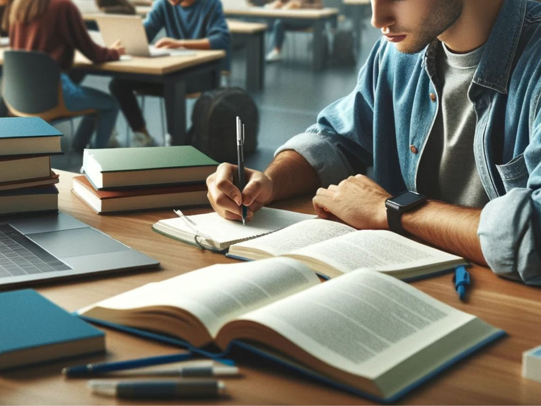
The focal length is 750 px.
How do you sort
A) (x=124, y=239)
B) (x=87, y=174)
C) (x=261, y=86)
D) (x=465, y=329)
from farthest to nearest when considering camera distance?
(x=261, y=86) > (x=87, y=174) > (x=124, y=239) > (x=465, y=329)

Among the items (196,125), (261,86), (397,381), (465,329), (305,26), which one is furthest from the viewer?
(305,26)

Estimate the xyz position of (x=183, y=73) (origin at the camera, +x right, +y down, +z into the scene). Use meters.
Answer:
(-0.53, -0.79, 4.57)

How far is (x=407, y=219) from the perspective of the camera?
1273 millimetres

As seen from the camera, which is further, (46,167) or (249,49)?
(249,49)

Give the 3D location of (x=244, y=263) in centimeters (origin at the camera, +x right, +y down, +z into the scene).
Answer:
(-3, 8, 99)

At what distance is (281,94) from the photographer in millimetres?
7648

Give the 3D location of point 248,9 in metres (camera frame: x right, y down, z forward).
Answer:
(-0.27, -2.37, 9.19)

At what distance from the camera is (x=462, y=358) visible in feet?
2.73

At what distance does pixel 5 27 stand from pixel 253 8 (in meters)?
5.07

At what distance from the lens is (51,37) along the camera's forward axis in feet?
14.1

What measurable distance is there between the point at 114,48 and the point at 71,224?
3459 millimetres

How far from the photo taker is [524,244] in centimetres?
110

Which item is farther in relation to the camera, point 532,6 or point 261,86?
point 261,86

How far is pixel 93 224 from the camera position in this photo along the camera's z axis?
136 cm

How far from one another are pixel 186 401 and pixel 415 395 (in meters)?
0.23

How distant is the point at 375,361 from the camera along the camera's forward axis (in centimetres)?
76

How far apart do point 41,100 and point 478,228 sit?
11.5 ft

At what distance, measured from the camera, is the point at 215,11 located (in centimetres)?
542

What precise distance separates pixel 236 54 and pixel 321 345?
8280 mm

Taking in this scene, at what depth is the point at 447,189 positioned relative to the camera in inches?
61.7

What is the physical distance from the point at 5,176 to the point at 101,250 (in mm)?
304

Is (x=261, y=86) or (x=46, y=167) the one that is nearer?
(x=46, y=167)
